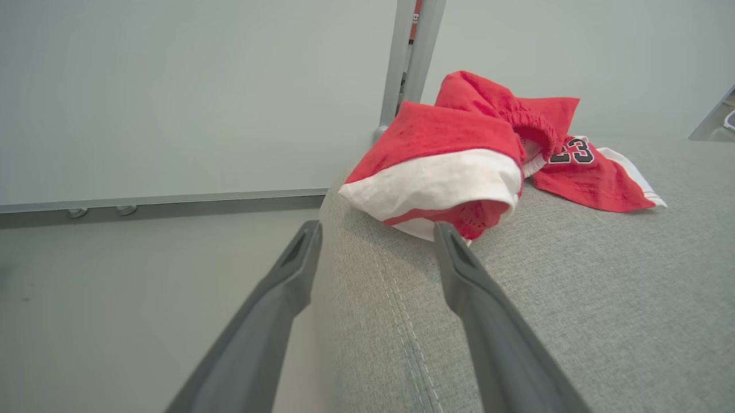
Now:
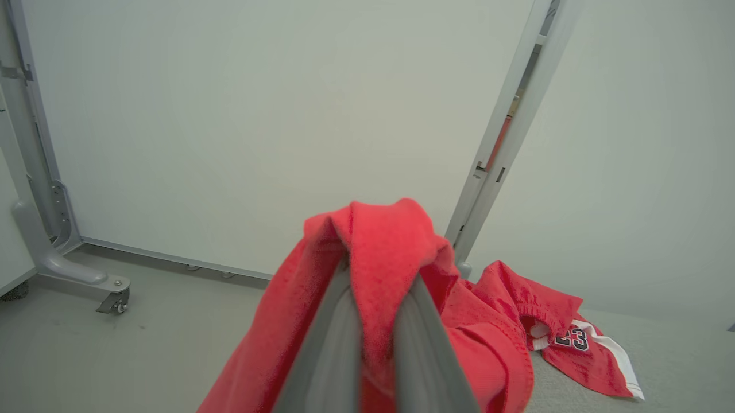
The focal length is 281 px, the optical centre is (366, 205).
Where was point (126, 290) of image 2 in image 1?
out of view
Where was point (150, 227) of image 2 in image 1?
out of view
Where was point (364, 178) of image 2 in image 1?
[255, 22]
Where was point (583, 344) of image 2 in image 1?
[587, 155]
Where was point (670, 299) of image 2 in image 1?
[622, 128]
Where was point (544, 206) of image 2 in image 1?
[499, 29]
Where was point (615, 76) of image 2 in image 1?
out of view
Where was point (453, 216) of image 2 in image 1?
[391, 63]
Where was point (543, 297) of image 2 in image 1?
[528, 105]
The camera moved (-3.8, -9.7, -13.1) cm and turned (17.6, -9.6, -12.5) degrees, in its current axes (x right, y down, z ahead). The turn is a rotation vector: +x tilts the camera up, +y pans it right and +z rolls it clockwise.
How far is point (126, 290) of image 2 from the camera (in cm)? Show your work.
Match in image 1: out of view, so can't triangulate
Estimated depth ≈ 63.9 cm
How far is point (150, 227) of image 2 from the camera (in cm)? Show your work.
Match in image 1: out of view, so can't triangulate
Estimated depth ≈ 70.9 cm
